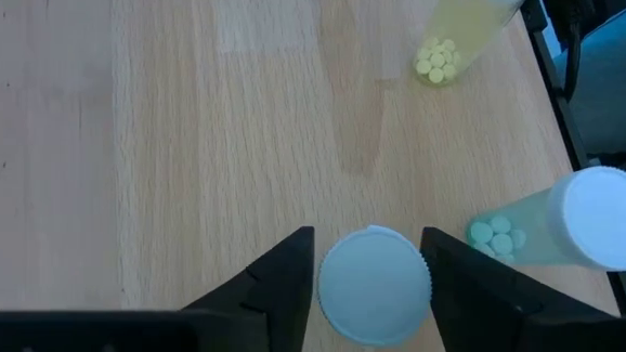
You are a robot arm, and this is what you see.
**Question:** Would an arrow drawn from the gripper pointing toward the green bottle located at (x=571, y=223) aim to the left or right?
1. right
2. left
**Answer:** 1

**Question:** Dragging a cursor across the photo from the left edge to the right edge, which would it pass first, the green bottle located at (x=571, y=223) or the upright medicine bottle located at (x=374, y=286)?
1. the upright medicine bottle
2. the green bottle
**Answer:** 1

